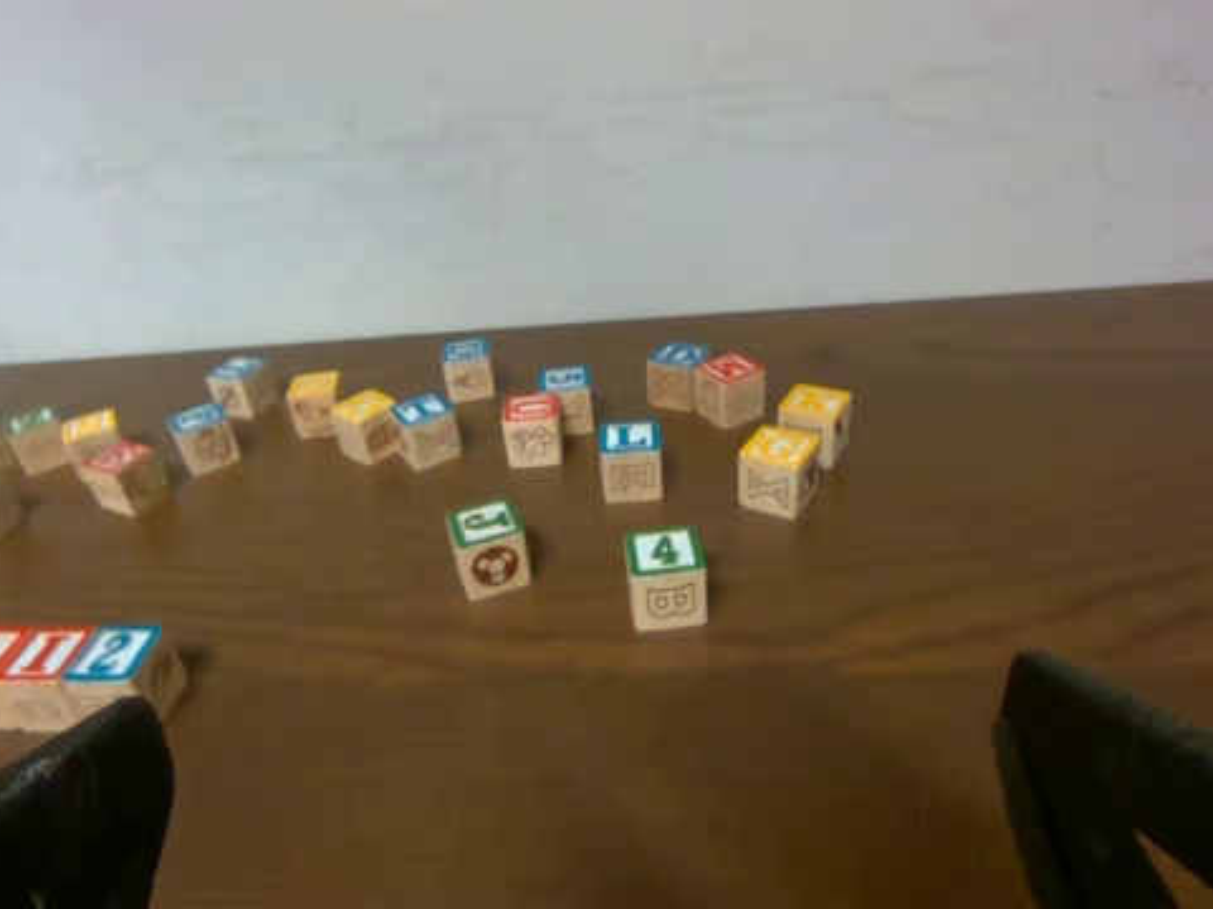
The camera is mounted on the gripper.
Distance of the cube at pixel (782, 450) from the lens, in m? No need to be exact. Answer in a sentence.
The range from the camera to the cube at pixel (782, 450) is 0.39 m.

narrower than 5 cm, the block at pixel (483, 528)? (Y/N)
Y

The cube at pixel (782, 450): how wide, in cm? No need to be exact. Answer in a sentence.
The width of the cube at pixel (782, 450) is 4 cm.

